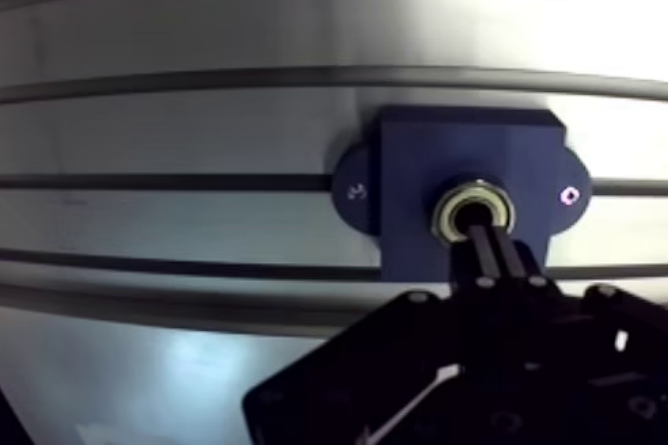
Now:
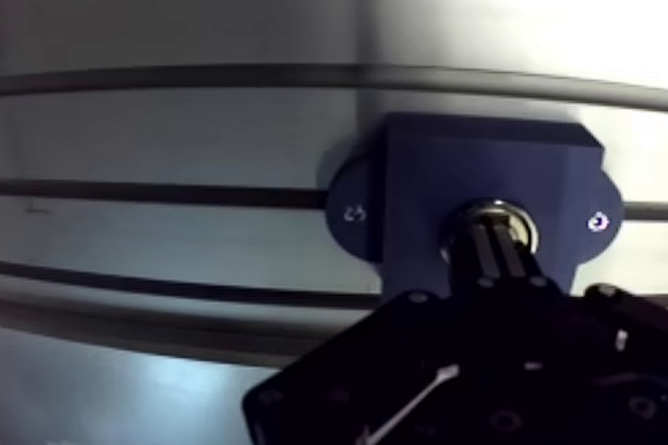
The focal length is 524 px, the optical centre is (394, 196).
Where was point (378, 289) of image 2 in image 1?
[378, 262]
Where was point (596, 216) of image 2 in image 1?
[568, 190]
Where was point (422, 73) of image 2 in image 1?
[408, 72]
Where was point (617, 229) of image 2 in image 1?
[587, 203]
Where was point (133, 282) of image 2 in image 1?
[161, 264]
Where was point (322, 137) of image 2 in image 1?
[327, 128]
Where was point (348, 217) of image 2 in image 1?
[351, 196]
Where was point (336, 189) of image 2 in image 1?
[339, 173]
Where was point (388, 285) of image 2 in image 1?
[387, 259]
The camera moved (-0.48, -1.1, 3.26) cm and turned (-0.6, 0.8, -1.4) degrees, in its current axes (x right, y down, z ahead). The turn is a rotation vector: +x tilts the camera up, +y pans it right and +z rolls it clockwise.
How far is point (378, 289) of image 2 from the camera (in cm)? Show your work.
Match in image 1: (378, 262)
Lens distortion: small
Without the rotation = (378, 262) rotated by (0.6, -0.8, 1.4) degrees = (369, 256)
Shift in y = 256 - 289 = -33 px
Pixels from centre = 256 - 196 = 60 px
Depth = (focal length × move down - pixels from centre × move ahead) / shift = (524 × (-1.1) - 60 × 3.26) / (-33) = (-576.4 - 195.6) / (-33) = -772 / (-33) = 23.4 cm
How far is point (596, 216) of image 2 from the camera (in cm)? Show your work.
Match in image 1: (568, 190)
Lens distortion: too large to triangulate
Depth ≈ 20.1 cm
